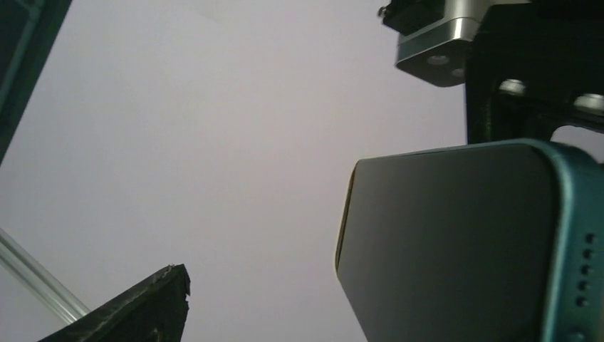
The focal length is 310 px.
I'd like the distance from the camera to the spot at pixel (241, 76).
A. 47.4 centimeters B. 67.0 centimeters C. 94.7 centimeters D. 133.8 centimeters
A

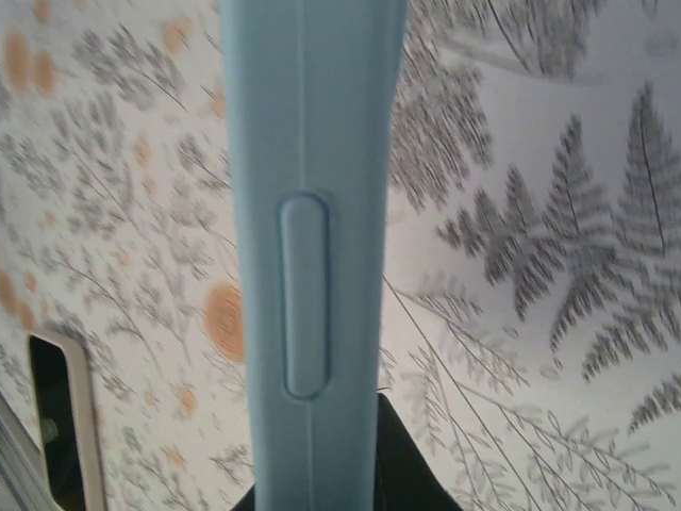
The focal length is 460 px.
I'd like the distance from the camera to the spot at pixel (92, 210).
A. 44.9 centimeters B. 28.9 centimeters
B

